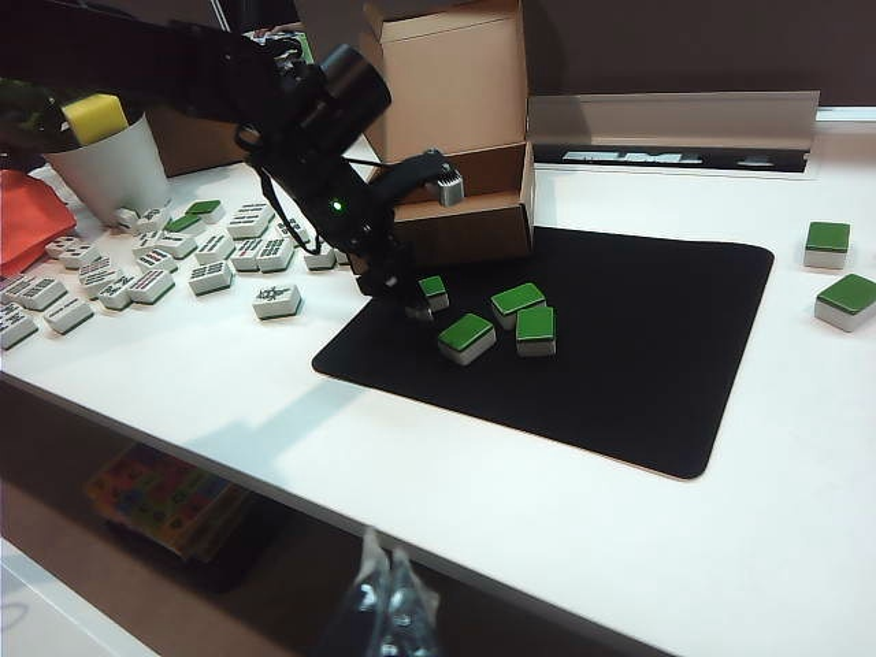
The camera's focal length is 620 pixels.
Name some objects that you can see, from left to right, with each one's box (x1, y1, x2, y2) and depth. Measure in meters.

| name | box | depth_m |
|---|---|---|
| red bag | [0, 170, 75, 278] | 0.924 |
| white mahjong tile | [21, 278, 67, 312] | 0.789 |
| white pot | [45, 115, 171, 226] | 0.926 |
| white mahjong tile | [45, 296, 93, 334] | 0.745 |
| white mahjong tile | [45, 235, 81, 259] | 0.905 |
| white mahjong tile | [57, 242, 101, 270] | 0.862 |
| white mahjong tile | [127, 270, 174, 305] | 0.753 |
| white mahjong tile | [189, 260, 234, 296] | 0.743 |
| white mahjong tile | [194, 234, 234, 264] | 0.799 |
| white mahjong tile | [231, 238, 264, 271] | 0.762 |
| white mahjong tile | [252, 285, 301, 320] | 0.669 |
| white mahjong tile | [256, 238, 294, 274] | 0.750 |
| black mat | [313, 229, 773, 479] | 0.535 |
| brown cardboard box | [360, 0, 534, 266] | 0.814 |
| green mahjong tile | [438, 313, 493, 352] | 0.558 |
| green mahjong tile | [491, 282, 545, 315] | 0.578 |
| green mahjong tile | [516, 307, 556, 342] | 0.543 |
| green mahjong tile | [806, 222, 850, 252] | 0.561 |
| green mahjong tile | [817, 274, 876, 315] | 0.496 |

